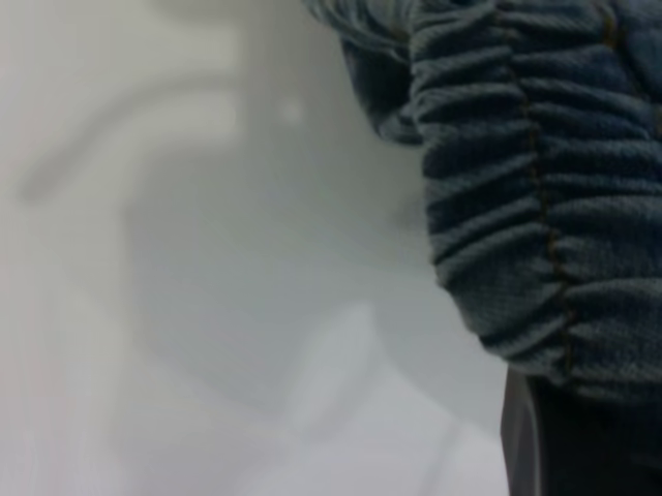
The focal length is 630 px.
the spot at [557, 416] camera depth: 9.8 cm
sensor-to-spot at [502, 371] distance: 34.8 cm
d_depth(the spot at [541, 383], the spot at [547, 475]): 2.6 cm
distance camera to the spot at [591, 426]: 9.8 cm
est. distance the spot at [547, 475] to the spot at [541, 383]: 2.8 cm
